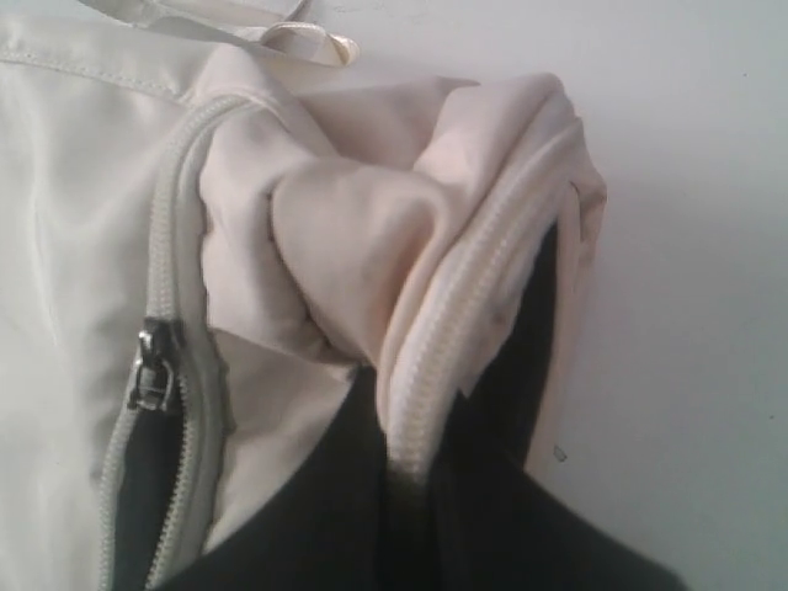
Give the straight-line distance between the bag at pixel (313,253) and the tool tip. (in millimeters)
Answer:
40mm
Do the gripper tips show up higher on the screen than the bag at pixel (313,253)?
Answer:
no
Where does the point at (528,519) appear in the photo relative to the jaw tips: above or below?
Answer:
below
